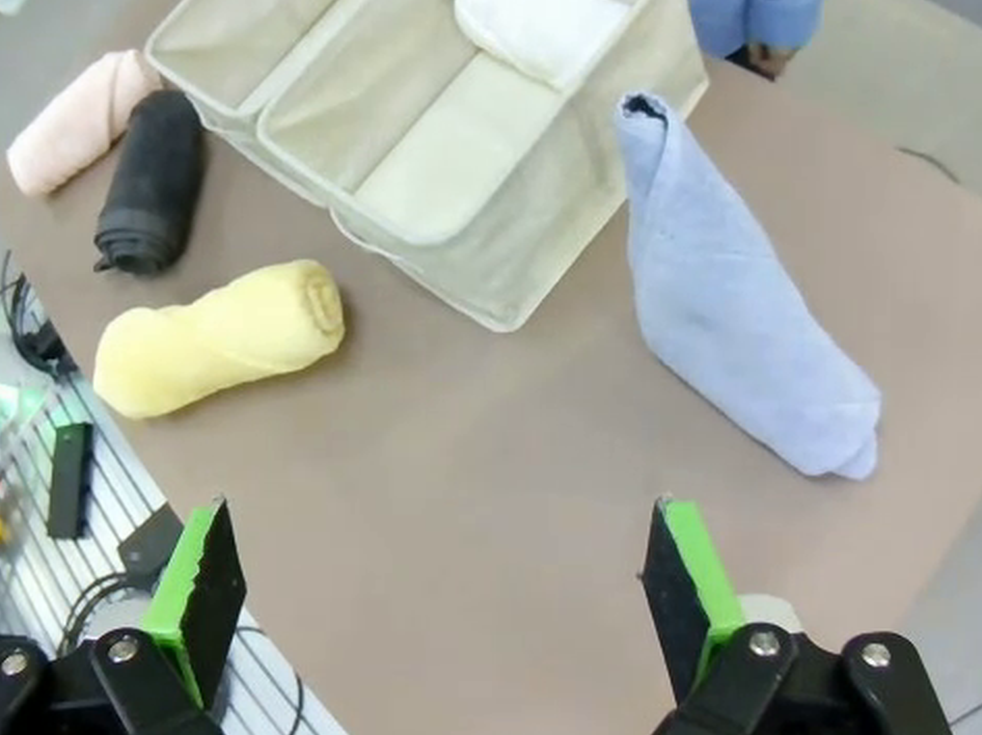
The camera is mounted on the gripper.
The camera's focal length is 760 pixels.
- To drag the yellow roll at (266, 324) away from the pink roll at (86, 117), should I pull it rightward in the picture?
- Yes
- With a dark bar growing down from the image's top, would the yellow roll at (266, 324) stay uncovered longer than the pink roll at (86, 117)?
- Yes
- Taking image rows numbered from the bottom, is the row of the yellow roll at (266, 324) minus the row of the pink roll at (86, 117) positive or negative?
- Negative
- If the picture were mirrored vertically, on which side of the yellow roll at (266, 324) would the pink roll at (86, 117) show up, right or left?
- Left
